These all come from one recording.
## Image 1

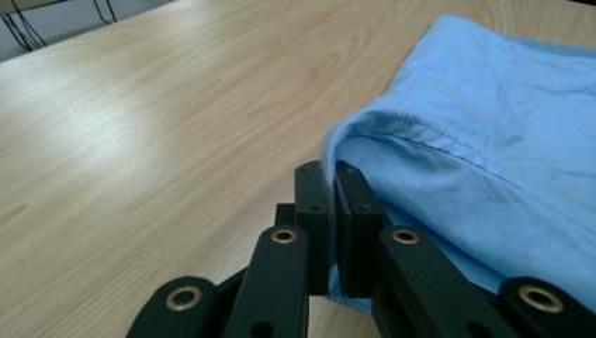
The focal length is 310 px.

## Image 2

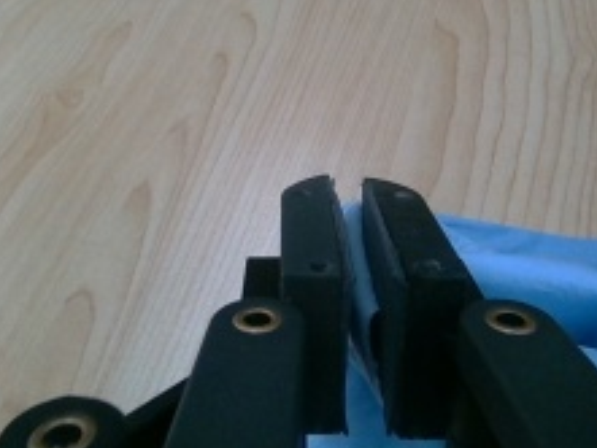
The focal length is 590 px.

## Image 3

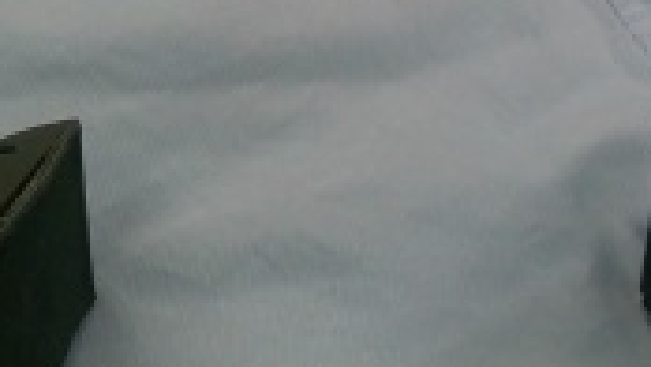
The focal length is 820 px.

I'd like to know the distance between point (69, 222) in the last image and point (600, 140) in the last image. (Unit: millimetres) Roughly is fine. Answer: 73 millimetres
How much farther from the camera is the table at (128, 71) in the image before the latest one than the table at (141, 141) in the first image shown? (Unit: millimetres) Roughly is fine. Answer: 42 millimetres
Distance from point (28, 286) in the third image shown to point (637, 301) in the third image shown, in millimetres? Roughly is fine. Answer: 71 millimetres
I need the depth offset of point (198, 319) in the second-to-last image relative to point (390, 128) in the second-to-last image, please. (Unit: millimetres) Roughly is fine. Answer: -48 millimetres
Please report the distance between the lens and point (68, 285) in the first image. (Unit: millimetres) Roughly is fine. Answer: 161 millimetres
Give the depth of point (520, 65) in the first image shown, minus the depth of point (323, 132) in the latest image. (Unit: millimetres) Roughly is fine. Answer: 202 millimetres
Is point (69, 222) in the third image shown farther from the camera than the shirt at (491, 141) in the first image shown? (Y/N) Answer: N
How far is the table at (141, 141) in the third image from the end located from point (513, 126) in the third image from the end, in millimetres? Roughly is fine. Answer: 305 millimetres
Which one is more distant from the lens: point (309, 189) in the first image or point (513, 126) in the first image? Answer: Point (513, 126) in the first image
